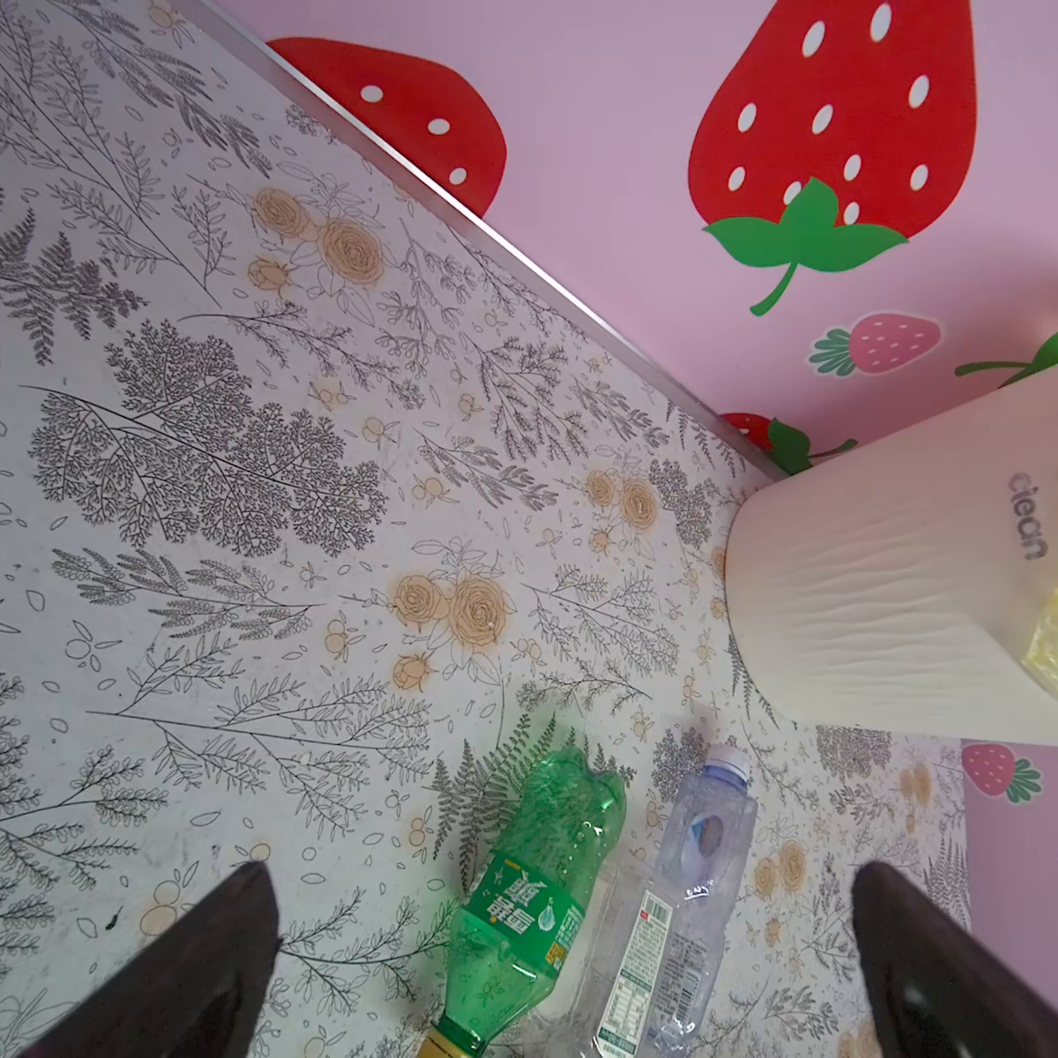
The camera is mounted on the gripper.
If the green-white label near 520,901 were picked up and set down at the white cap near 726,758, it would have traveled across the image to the right.
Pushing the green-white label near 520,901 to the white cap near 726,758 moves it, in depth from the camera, farther
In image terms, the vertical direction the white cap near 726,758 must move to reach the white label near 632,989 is down.
